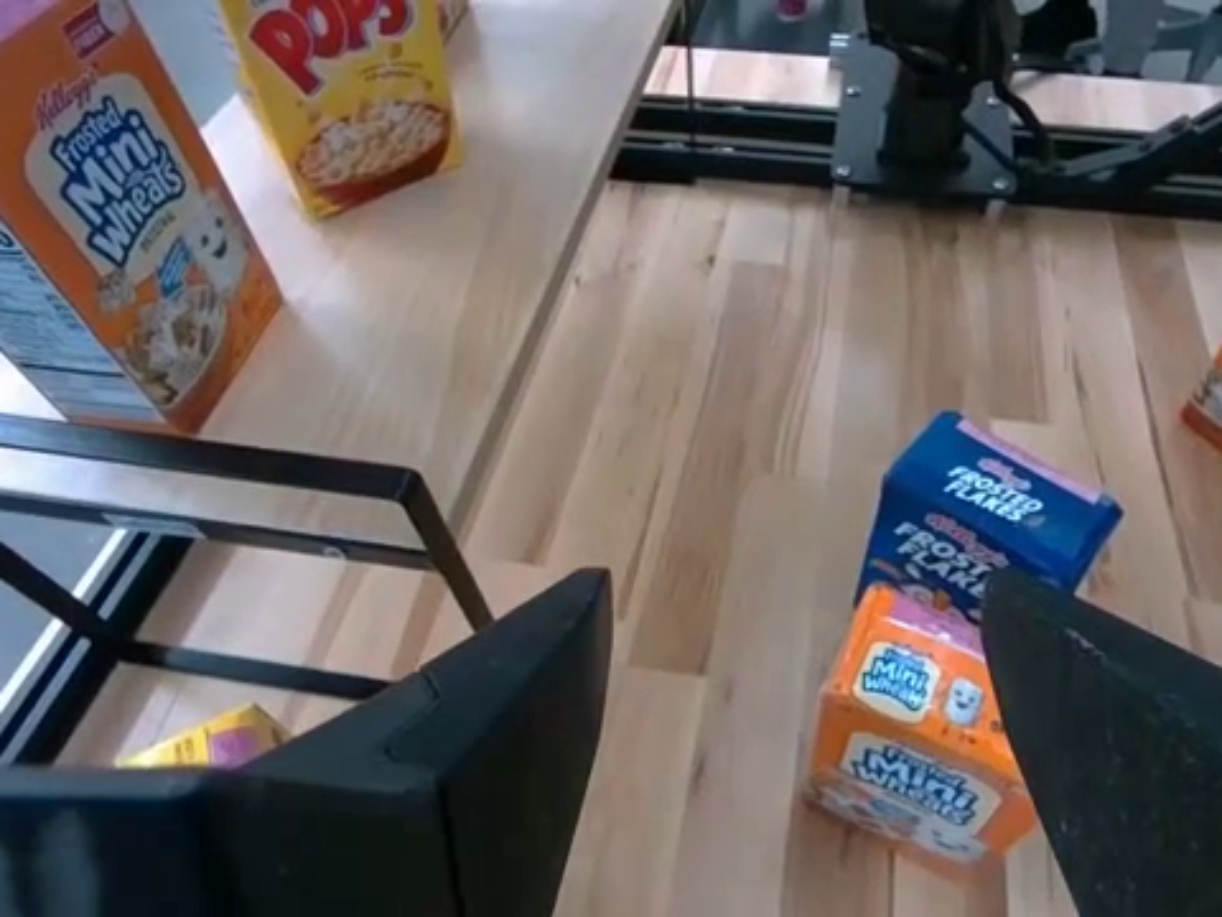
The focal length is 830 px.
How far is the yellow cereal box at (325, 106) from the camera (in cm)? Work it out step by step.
Actual size ≈ 7.4 cm
Opposite edges: (254, 109), (452, 101)
Apparent size = √((452 - 254)² + (109 - 101)²) = 198 px
Distance from the camera = focal length × actual size / apparent size = 830 × 7.4 / 198 = 31.0 cm
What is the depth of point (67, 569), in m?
0.382
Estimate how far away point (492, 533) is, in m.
0.427
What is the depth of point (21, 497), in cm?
26.2
